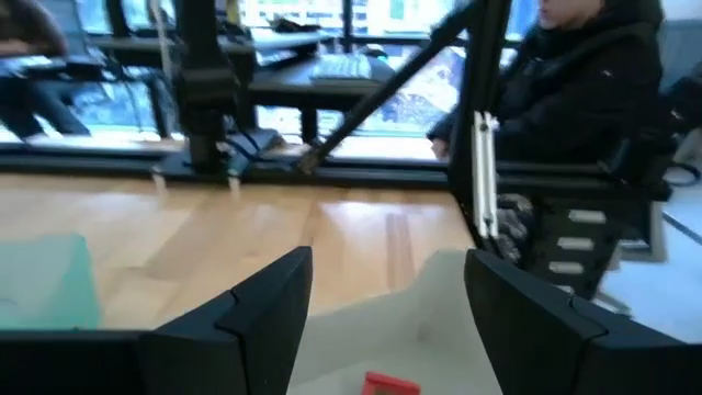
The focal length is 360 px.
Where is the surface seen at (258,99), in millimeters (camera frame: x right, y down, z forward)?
(-225, -239, 832)

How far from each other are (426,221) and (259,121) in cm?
59.0

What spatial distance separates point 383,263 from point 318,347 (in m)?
0.139

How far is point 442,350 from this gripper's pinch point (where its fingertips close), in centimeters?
17.7

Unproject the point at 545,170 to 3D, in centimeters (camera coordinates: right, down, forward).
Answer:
(27.6, -4.4, 50.9)

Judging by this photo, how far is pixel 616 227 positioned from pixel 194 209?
56.5cm

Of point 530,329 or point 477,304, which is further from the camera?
point 477,304

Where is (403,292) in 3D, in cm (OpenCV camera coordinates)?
(3.3, 6.2, 24.1)

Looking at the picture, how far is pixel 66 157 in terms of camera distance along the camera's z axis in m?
0.545

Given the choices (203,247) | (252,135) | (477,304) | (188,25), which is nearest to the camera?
(477,304)

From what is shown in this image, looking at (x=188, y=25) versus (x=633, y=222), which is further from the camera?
(x=633, y=222)

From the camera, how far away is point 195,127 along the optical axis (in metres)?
0.471

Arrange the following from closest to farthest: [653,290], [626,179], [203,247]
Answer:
[203,247] < [626,179] < [653,290]

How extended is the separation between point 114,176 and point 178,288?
0.301 meters

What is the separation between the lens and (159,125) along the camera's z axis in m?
2.047

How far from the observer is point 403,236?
15.65 inches

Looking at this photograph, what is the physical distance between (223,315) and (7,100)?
2.918 m

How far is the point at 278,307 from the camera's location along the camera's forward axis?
7.5cm

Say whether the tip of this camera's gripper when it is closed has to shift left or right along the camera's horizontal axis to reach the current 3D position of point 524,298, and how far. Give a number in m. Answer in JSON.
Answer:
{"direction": "right", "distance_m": 0.026}

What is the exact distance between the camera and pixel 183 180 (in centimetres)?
49.7

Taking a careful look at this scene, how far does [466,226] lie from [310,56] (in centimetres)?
90.6

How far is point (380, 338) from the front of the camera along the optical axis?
0.817ft

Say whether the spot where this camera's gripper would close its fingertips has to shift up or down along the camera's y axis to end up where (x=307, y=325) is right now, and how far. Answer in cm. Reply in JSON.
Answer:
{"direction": "down", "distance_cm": 5.6}

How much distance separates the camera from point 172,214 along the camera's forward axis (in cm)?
42.8

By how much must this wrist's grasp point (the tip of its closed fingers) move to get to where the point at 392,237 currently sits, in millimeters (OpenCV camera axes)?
(32, 21, 285)

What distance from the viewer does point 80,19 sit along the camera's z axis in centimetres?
206.7

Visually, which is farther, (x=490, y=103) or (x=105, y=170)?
(x=105, y=170)
